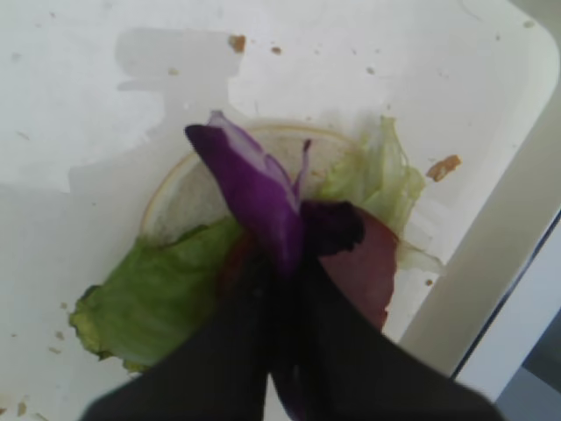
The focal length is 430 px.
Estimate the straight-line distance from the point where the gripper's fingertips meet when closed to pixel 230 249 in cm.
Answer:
2.0

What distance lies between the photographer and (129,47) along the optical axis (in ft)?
0.43

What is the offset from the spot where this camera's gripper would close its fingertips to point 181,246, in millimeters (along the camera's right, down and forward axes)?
(-31, -11, 8)

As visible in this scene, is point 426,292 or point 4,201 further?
point 426,292

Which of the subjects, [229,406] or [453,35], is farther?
[453,35]

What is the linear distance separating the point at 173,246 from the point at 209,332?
0.06m

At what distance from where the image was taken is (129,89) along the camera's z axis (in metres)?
0.14

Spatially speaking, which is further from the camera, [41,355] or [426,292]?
[426,292]

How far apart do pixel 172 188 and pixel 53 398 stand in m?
0.10

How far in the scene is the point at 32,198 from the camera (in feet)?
0.46

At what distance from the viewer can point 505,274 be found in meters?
0.16

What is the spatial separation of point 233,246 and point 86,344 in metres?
0.05

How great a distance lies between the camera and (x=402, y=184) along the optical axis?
0.14 meters

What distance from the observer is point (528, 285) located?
0.19 meters

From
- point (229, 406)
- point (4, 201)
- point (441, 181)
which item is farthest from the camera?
point (441, 181)

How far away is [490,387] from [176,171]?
0.592ft

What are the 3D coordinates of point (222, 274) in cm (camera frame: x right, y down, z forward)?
(-1.7, 2.5, 12.6)

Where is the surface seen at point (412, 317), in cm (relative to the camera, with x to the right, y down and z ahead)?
(5.5, 5.3, 18.2)

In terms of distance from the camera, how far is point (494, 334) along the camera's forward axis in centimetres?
19.6

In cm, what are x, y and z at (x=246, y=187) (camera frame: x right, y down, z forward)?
(-0.9, -0.1, 10.9)

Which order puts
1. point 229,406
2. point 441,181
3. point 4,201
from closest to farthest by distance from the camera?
1. point 229,406
2. point 4,201
3. point 441,181

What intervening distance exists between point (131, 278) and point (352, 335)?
7.2 cm

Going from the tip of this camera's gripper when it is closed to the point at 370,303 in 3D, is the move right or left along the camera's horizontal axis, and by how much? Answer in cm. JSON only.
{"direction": "right", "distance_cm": 2.5}

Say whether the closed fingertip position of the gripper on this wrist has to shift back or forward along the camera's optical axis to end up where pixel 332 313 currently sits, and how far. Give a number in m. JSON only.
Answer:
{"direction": "back", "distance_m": 0.035}

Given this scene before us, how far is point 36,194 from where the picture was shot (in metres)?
0.14

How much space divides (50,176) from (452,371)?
0.520 feet

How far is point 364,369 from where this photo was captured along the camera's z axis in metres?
0.07
